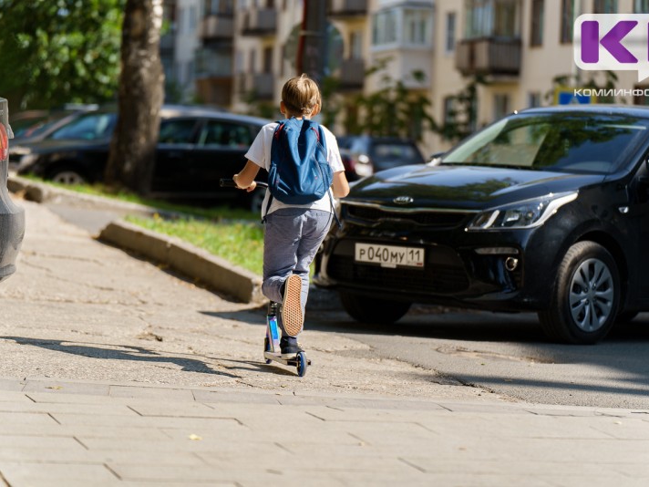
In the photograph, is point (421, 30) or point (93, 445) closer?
point (93, 445)

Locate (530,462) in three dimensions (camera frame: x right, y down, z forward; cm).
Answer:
(73, 77, 490)

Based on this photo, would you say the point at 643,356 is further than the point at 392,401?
Yes

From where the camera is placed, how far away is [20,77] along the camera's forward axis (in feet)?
11.3

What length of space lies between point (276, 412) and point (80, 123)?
15866mm

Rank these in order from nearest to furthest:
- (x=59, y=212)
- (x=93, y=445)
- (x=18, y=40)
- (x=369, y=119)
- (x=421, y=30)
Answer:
1. (x=18, y=40)
2. (x=93, y=445)
3. (x=59, y=212)
4. (x=369, y=119)
5. (x=421, y=30)

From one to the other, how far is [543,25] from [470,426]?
41.1m

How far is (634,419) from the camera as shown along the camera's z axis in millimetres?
6074

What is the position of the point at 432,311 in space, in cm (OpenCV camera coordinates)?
(87, 55, 1119)

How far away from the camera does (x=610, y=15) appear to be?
33.3 metres

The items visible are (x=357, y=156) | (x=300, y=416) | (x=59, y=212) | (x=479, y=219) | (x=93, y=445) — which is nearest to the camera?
(x=93, y=445)

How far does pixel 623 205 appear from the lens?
9474 millimetres

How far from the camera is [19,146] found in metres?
20.4

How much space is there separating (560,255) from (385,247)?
1159 millimetres

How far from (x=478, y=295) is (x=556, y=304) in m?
0.52

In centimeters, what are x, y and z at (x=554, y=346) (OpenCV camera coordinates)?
(152, 68, 917)

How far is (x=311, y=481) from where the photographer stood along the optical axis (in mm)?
4359

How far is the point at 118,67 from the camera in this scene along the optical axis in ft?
148

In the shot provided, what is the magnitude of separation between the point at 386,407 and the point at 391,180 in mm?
3972

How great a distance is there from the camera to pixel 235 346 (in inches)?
319

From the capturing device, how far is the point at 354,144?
38.0 meters

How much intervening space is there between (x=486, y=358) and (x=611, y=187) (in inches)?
70.4

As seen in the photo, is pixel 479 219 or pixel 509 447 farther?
pixel 479 219
